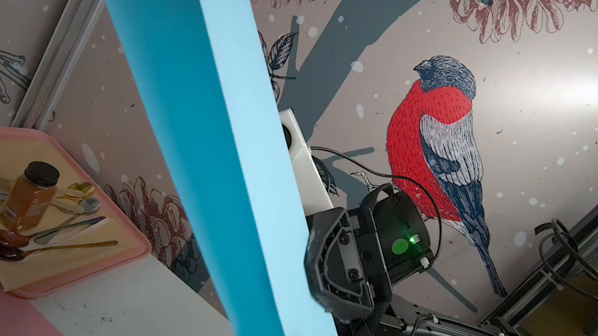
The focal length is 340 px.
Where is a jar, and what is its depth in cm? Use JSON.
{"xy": [33, 191], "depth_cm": 51.4}
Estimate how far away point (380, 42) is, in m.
0.62
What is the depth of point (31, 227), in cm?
55.4
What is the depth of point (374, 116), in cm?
64.9
